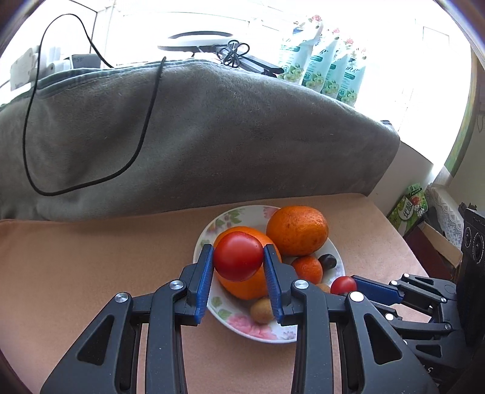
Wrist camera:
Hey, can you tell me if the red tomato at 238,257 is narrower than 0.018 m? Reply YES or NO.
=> NO
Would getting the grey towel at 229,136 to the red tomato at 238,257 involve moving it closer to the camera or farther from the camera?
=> Closer
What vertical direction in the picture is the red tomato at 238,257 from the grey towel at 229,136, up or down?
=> Down
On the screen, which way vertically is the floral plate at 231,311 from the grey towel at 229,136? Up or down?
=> Down
